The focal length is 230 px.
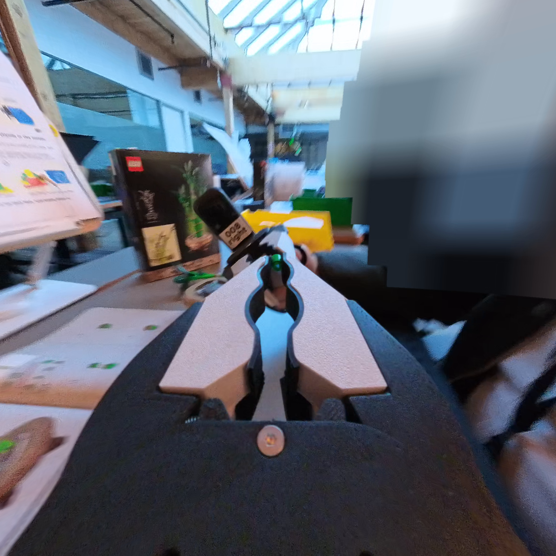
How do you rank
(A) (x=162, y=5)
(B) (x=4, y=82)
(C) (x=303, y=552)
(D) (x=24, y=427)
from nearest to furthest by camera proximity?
(C) (x=303, y=552)
(D) (x=24, y=427)
(B) (x=4, y=82)
(A) (x=162, y=5)

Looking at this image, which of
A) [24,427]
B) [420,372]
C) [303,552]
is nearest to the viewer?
[303,552]

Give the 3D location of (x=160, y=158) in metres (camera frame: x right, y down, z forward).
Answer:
(-0.235, -0.240, 0.467)

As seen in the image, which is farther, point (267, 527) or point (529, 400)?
point (529, 400)

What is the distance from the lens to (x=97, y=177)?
2952mm

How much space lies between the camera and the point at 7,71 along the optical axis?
1.252 ft

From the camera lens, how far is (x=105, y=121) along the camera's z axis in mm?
4394

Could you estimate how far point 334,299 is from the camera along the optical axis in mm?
97

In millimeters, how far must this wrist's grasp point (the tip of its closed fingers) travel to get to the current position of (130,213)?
443

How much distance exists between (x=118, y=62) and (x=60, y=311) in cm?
619.8

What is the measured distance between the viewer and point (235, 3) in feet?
16.226

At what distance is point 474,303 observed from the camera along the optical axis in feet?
1.127

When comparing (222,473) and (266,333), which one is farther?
(266,333)

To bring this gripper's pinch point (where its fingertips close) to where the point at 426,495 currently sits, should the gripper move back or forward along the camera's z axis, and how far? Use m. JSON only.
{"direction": "back", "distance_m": 0.110}

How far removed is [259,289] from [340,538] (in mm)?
77

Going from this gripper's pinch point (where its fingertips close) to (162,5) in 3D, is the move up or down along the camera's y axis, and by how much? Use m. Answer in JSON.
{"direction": "up", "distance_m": 4.144}

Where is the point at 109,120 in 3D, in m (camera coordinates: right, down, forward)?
(-3.220, -3.005, 4.445)

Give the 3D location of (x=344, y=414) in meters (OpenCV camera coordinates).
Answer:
(0.017, 0.034, 0.058)

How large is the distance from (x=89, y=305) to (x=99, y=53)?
5.939 m

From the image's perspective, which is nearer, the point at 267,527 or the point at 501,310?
the point at 267,527

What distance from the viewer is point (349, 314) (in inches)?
3.48

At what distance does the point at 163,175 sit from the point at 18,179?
0.213 m

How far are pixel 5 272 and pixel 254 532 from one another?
235.3 cm

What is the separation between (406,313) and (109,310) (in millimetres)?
508

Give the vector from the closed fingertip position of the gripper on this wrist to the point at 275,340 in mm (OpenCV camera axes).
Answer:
(-4, 109, 201)

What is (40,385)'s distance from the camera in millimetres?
253

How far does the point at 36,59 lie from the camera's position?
7.122 feet
